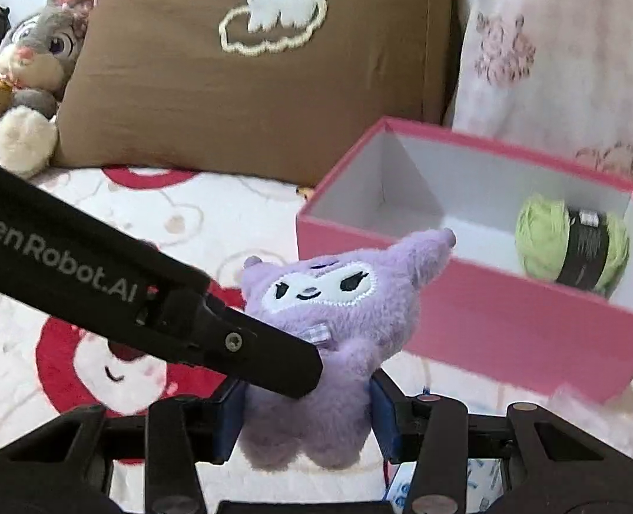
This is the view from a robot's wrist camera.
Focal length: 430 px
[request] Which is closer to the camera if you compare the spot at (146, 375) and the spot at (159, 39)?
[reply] the spot at (146, 375)
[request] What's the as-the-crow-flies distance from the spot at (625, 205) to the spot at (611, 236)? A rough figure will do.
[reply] ~6cm
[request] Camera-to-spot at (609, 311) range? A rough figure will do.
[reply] ~23cm
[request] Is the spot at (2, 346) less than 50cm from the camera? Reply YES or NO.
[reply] YES
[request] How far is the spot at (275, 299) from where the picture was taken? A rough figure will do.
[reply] ~16cm
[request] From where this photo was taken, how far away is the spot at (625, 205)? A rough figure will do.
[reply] ~36cm
